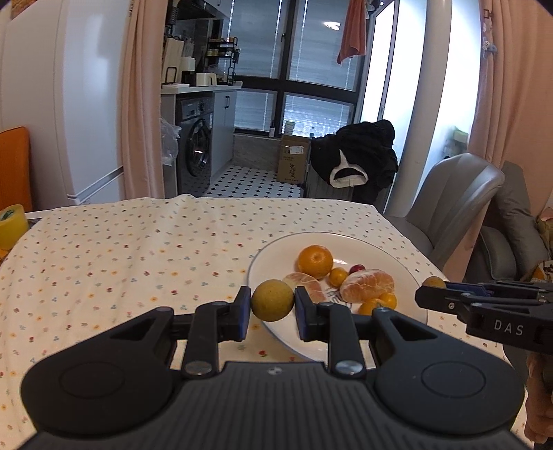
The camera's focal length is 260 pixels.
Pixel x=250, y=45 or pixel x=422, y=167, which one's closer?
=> Pixel x=422, y=167
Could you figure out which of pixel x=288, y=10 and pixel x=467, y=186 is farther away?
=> Pixel x=288, y=10
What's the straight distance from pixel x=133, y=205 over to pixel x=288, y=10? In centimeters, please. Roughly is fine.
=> About 274 cm
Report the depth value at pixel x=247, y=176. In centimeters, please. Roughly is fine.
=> About 257 cm
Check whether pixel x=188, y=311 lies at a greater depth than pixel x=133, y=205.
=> No
